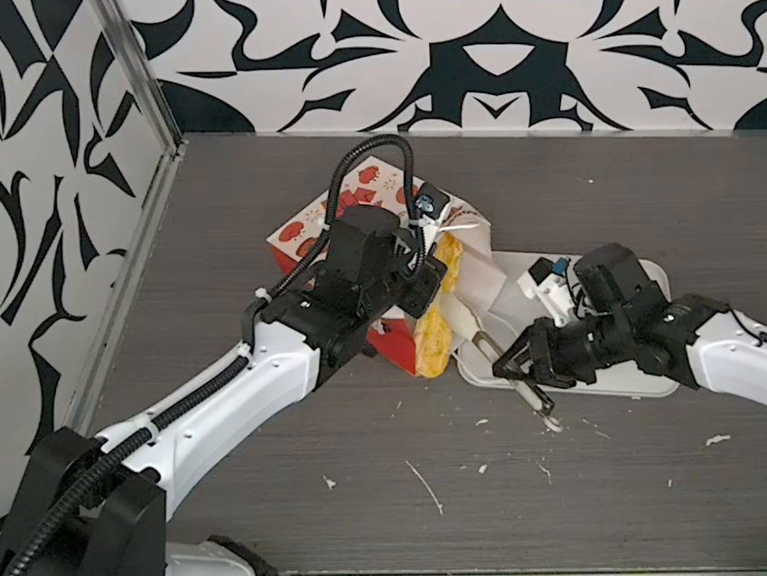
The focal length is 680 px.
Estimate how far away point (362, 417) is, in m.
0.903
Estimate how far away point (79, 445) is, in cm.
45.0
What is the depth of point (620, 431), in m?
0.896
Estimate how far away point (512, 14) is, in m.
1.101
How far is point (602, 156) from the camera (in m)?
1.267
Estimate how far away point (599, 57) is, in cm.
116.0
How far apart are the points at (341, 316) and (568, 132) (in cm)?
72.3
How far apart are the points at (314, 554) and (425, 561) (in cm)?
12.9
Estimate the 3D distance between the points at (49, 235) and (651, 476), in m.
0.852
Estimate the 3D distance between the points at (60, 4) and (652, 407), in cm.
101.7
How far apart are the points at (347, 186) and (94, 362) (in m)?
0.450
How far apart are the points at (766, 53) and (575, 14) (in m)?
0.337
